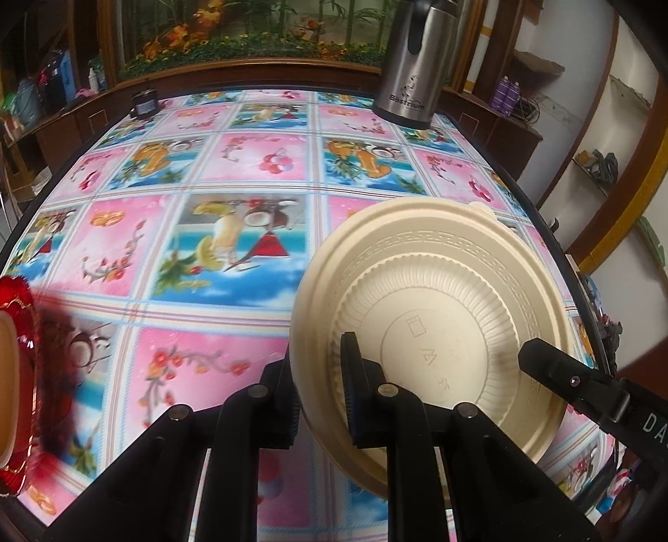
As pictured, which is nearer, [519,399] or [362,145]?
[519,399]

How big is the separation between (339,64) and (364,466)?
52.22 inches

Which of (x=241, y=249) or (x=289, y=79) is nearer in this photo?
(x=241, y=249)

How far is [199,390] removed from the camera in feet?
0.451

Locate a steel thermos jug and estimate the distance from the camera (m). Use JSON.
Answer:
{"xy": [413, 64], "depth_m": 0.342}

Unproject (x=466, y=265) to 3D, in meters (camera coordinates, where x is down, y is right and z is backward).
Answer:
(-0.003, 0.082, -0.148)

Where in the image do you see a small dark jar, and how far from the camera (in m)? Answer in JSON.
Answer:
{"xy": [143, 102], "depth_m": 0.346}

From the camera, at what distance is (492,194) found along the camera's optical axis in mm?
340

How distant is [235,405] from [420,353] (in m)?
0.103

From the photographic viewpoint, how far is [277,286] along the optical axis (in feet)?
0.633

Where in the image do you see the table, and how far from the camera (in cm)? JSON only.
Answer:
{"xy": [232, 172], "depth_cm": 27.1}

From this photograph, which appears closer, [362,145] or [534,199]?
[362,145]

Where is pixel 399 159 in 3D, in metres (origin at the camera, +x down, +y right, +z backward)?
(-0.159, 0.095, -0.345)

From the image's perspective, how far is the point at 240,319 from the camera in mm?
172

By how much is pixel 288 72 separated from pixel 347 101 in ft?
2.399

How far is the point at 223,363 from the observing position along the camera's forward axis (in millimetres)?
152

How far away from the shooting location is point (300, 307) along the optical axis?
3.71 inches

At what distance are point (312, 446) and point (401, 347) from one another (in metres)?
0.078

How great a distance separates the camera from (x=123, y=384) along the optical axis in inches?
4.90

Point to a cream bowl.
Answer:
[1,384]

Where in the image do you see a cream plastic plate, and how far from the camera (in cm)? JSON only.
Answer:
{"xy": [437, 300], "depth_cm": 15.1}

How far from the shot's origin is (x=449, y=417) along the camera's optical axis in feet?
0.223
